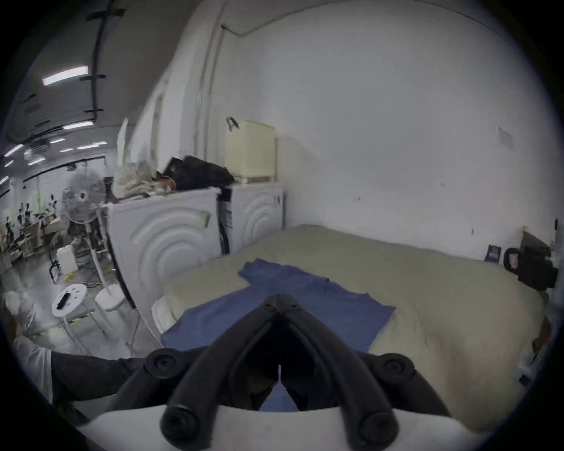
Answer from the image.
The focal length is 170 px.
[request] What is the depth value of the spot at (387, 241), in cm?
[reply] 109.6
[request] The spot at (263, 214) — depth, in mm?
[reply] 1202
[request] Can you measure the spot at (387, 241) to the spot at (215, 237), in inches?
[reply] 46.5
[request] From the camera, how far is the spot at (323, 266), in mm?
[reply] 725
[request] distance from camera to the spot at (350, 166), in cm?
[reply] 113.9
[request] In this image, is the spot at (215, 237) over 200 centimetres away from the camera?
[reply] no
